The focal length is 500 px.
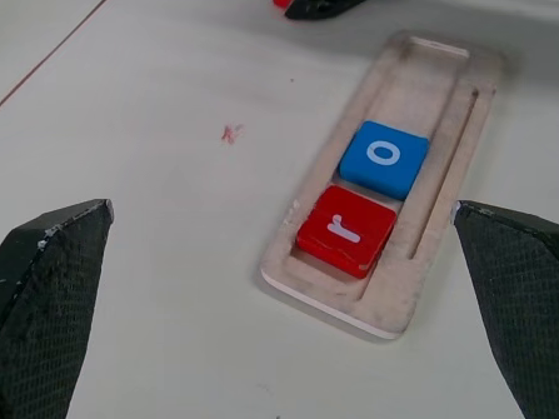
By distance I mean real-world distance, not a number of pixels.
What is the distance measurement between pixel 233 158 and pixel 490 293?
0.14m

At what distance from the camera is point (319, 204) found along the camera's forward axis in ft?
0.64

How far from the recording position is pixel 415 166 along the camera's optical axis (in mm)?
207

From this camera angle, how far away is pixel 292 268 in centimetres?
18.6

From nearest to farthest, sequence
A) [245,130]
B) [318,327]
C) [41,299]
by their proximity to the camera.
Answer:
[41,299], [318,327], [245,130]

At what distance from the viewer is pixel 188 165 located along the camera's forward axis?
21.5cm

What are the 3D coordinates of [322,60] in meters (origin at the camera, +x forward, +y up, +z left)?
(0.250, 0.076, -0.021)

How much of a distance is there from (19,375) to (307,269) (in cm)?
13.1

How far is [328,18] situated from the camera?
269 millimetres

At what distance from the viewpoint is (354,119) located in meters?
0.23

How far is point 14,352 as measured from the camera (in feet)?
0.20

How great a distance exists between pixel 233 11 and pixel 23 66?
12.1cm

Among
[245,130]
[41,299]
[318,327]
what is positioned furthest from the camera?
[245,130]

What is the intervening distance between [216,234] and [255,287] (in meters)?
0.03

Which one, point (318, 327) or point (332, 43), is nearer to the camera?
point (318, 327)

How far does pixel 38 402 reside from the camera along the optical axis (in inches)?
2.63

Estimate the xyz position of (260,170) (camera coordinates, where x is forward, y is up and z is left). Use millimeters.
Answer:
(212, 17, 8)

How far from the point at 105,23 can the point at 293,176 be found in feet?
0.51

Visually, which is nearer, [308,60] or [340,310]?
[340,310]

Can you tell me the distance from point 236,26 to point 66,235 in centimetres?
21.6

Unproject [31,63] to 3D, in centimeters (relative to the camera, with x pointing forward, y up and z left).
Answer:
(25.6, 8.1, 13.6)

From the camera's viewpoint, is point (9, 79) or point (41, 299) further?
point (9, 79)

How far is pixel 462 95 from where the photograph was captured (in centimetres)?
23.4
